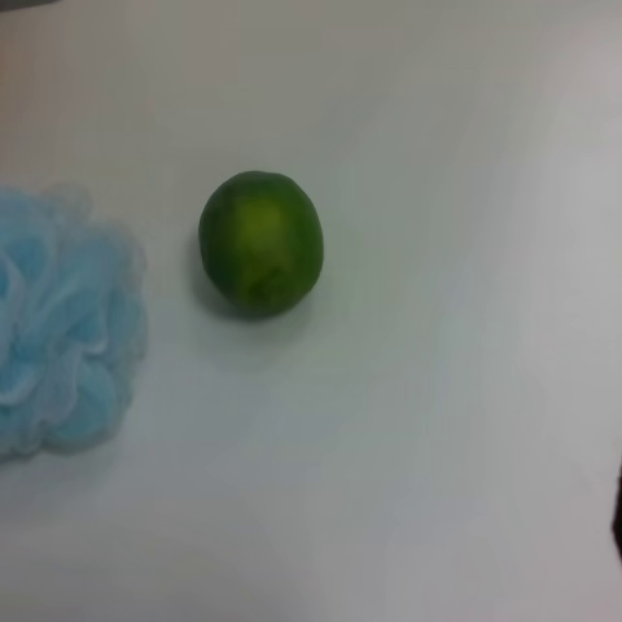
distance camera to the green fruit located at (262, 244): 299 millimetres
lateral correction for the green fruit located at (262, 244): Left 28 millimetres
